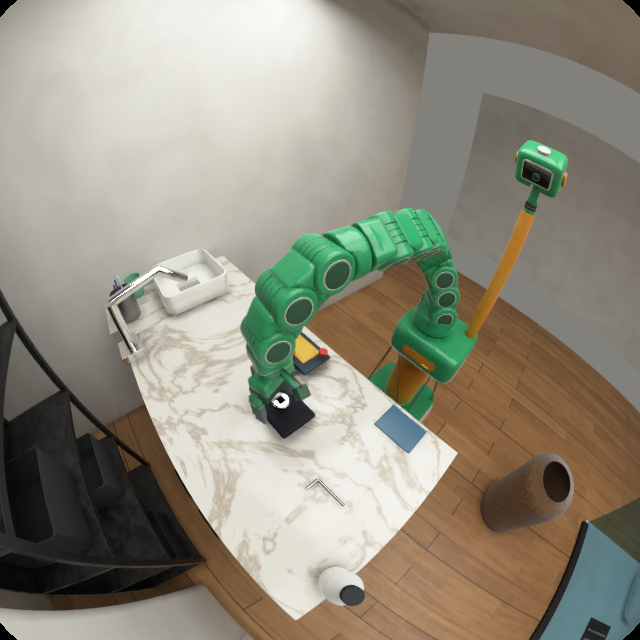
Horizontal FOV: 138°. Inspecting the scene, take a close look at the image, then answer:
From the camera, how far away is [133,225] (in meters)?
0.922

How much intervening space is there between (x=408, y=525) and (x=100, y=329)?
1926mm

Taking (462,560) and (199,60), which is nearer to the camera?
(199,60)

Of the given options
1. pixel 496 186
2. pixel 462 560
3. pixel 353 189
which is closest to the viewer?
pixel 462 560

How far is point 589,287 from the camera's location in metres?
2.557

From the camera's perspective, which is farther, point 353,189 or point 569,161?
point 569,161

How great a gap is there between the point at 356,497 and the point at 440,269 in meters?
0.697

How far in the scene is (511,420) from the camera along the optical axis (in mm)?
1596

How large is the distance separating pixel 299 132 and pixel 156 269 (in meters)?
1.099

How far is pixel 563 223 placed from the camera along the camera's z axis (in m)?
2.577

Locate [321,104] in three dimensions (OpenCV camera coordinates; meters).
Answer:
(0.009, -1.231, 1.170)

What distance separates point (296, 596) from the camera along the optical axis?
336 millimetres

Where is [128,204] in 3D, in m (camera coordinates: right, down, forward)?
(-0.817, -0.493, 0.853)

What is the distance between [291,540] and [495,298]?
0.982 meters

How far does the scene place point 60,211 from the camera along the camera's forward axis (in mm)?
630

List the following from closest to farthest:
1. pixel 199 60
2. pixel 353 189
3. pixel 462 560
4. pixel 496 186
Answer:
1. pixel 199 60
2. pixel 462 560
3. pixel 353 189
4. pixel 496 186

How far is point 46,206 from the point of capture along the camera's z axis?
1.866 ft

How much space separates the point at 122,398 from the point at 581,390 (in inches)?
162.02

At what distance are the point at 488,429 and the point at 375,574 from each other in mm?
1255

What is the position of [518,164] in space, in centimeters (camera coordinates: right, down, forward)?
(57.3, -44.9, 52.1)

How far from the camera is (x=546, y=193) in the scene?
1.657 feet

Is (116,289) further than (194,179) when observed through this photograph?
No

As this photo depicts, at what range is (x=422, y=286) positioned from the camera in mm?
2846
